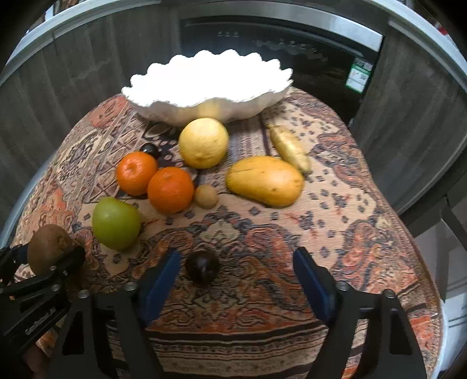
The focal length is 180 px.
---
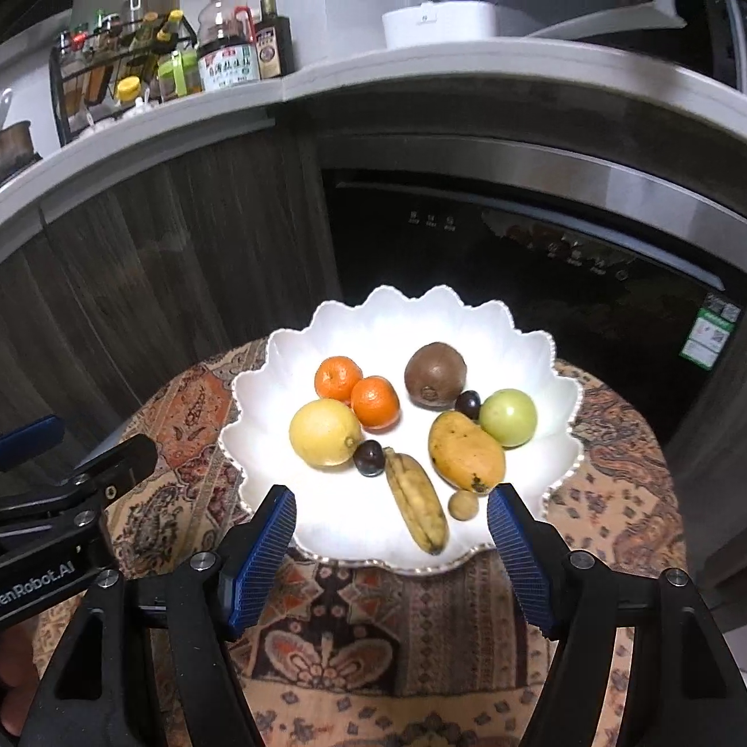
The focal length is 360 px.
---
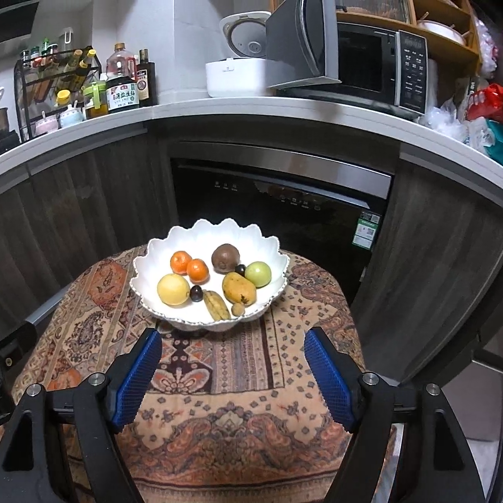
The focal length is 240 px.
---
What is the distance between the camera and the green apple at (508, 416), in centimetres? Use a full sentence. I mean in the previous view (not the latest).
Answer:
Looking through the camera, the green apple at (508, 416) is about 26.5cm away.
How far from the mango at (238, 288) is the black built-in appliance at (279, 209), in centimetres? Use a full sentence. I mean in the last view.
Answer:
The straight-line distance between the black built-in appliance at (279, 209) and the mango at (238, 288) is 25.2cm.
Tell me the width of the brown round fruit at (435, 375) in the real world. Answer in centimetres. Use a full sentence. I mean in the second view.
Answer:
Width-wise, the brown round fruit at (435, 375) comes in at 5.4cm.
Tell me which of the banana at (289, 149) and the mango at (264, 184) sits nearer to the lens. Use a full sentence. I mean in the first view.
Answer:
Of the two, the banana at (289, 149) and the mango at (264, 184), the one nearest the camera is the mango.
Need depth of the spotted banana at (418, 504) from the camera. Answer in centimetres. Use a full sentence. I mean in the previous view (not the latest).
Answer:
Judging by eye, the spotted banana at (418, 504) is 23.3cm from the camera.
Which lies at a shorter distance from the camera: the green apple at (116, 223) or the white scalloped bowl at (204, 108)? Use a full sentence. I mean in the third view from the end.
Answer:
Checking the green apple at (116, 223) against the white scalloped bowl at (204, 108), the one with less depth is the green apple.
